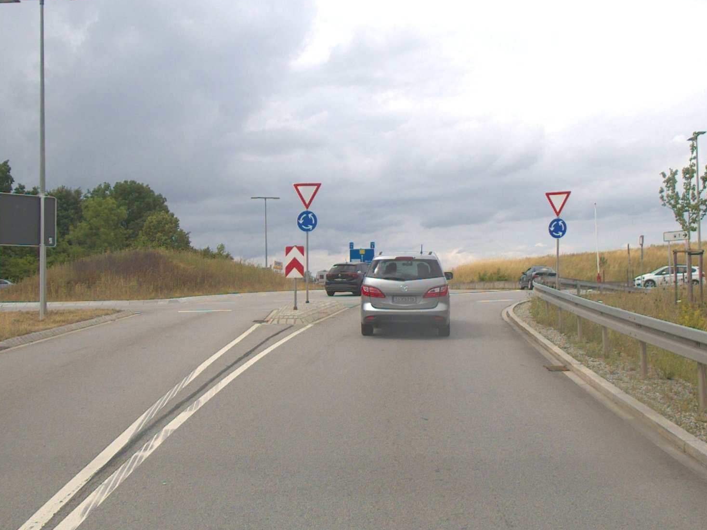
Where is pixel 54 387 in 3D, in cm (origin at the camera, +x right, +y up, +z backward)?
(-357, -140, -922)

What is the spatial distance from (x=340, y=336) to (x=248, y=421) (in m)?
8.22

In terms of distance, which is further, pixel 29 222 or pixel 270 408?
pixel 29 222

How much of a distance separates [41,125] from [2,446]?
15.5m

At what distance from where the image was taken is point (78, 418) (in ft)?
24.6

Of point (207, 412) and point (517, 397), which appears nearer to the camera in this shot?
point (207, 412)

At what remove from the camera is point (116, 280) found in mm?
39172

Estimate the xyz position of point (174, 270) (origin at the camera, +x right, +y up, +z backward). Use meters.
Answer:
(-9.85, -0.29, -42.49)

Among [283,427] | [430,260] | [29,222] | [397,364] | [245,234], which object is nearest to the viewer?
[283,427]

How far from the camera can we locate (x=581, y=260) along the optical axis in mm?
70834

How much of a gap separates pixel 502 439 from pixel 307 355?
20.4 ft

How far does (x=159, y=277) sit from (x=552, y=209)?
2346cm

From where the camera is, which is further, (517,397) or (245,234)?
(245,234)

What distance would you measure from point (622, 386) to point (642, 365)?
80.9 inches

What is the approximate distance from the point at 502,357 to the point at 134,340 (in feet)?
23.1

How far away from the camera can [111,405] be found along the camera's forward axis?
26.8 feet

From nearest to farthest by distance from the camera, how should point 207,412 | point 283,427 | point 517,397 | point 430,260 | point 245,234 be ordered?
point 283,427, point 207,412, point 517,397, point 430,260, point 245,234

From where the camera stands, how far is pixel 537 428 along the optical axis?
7.27 m

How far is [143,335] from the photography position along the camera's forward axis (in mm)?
15720

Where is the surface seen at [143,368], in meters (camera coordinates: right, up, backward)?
(-2.98, -1.39, -10.97)

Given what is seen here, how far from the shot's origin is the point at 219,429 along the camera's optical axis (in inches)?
279

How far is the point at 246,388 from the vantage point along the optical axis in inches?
368

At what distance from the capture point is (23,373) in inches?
408
